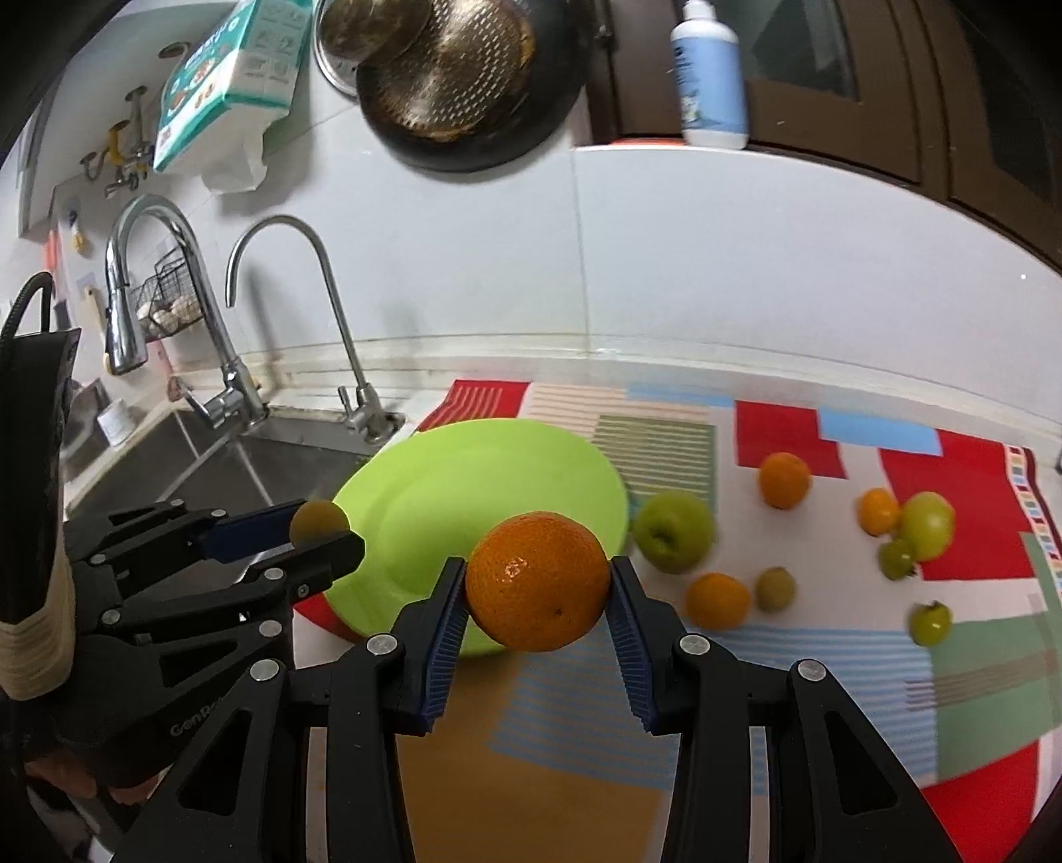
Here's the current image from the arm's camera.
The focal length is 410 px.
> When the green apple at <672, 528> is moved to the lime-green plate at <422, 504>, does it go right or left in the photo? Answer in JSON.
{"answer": "left"}
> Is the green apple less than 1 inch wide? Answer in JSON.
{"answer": false}
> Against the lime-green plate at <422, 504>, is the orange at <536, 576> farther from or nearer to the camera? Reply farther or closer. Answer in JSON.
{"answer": "closer"}
